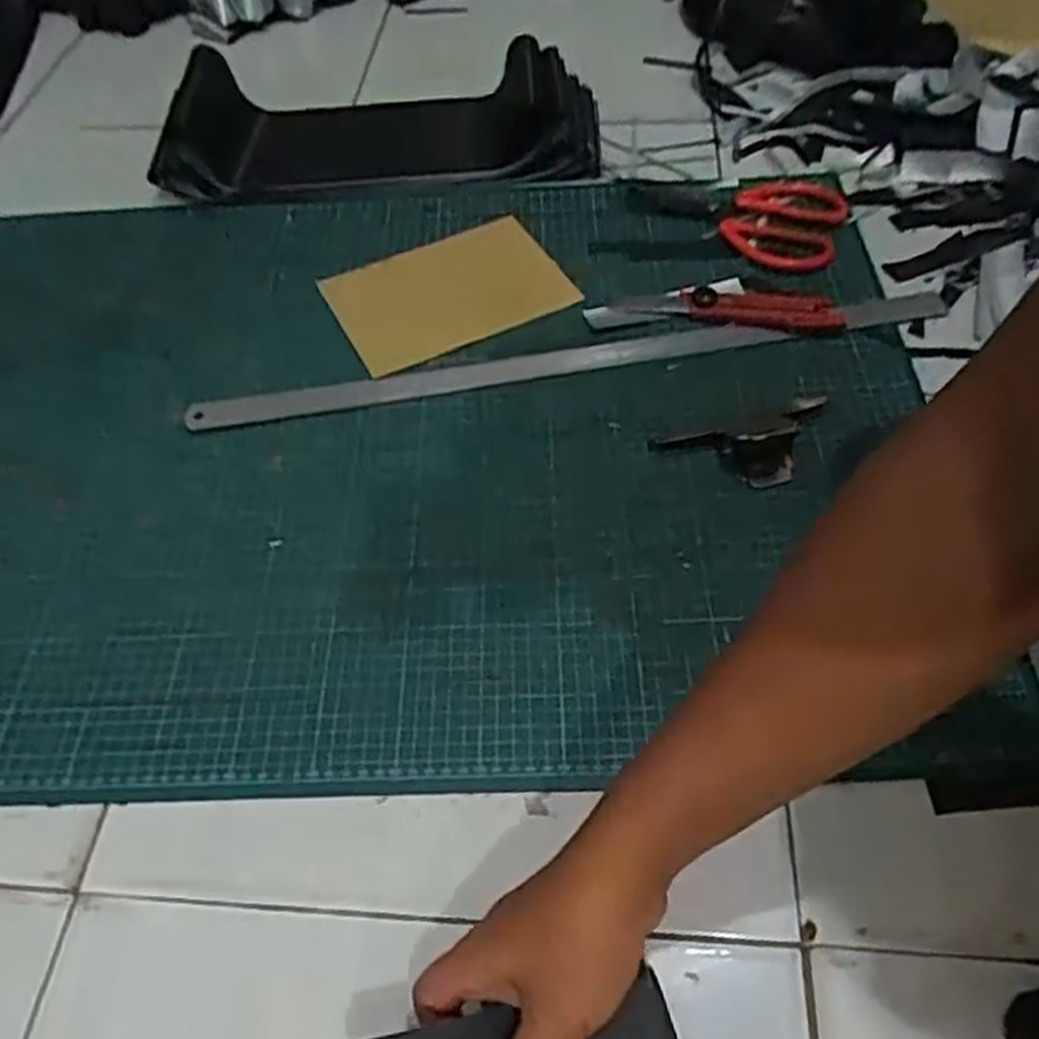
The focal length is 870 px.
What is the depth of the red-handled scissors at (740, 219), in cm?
80.5
